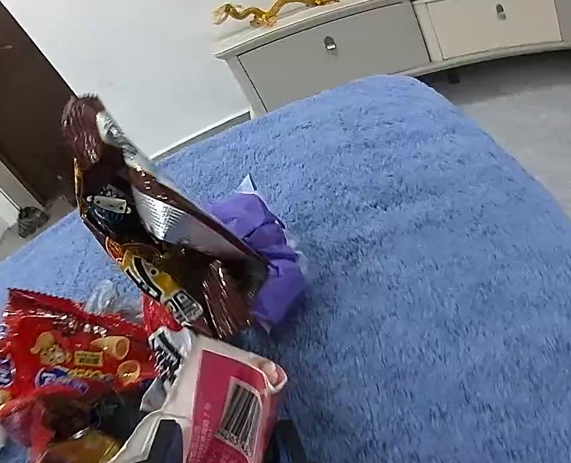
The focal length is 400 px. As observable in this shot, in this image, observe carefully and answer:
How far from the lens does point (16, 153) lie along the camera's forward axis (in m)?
2.050

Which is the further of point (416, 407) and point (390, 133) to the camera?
point (390, 133)

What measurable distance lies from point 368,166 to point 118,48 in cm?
145.1

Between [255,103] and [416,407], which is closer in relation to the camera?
[416,407]

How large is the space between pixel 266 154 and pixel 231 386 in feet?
0.638

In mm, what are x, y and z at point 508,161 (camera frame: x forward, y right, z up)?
(179, 114, 42)

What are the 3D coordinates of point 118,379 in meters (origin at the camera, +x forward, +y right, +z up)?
(0.135, -0.064, -0.056)

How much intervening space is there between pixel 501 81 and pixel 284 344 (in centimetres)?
152.7

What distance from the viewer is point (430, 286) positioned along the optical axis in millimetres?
142

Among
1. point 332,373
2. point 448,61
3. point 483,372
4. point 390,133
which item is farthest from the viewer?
point 448,61

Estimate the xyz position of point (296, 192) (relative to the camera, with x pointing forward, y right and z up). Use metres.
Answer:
(0.223, 0.006, 0.022)

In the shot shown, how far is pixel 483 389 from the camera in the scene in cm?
10.6

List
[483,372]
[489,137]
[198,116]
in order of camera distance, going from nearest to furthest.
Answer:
[483,372] → [489,137] → [198,116]

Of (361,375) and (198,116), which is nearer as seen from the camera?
(361,375)

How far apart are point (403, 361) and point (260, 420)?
5.4 cm

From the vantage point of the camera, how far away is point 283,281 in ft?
0.487

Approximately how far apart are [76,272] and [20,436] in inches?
6.76

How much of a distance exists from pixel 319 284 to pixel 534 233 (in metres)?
0.096

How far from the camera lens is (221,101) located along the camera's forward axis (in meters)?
1.497

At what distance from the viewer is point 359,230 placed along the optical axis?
0.180 metres

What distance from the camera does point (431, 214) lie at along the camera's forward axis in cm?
17.1

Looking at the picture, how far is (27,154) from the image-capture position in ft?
6.775

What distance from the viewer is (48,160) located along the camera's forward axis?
2117 mm
